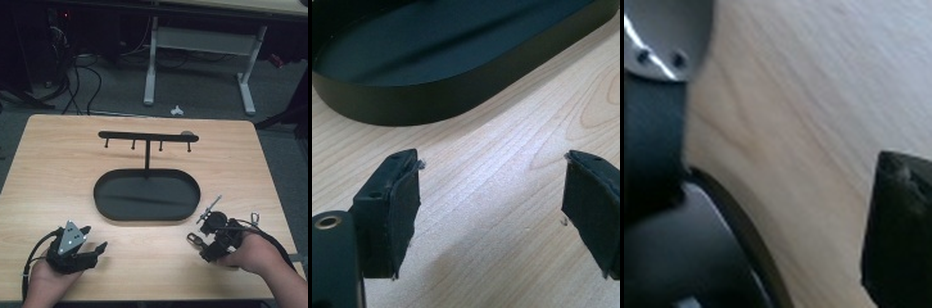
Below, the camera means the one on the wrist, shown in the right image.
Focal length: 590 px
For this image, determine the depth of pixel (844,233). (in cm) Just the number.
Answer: 13.8
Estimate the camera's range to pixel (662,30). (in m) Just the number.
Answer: 0.106
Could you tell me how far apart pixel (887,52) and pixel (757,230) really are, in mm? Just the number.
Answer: 47
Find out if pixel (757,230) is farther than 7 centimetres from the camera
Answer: Yes.
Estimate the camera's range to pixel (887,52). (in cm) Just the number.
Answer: 13.5
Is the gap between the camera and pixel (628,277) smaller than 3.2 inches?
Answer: No.
